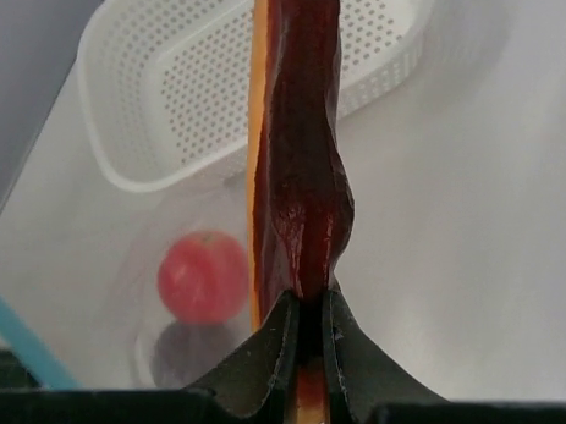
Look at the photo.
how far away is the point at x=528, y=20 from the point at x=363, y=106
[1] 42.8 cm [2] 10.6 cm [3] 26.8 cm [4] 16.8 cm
4
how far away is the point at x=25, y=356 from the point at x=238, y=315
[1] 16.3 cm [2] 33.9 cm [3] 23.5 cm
3
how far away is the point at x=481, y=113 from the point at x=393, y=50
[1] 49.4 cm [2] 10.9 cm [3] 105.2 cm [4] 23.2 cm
2
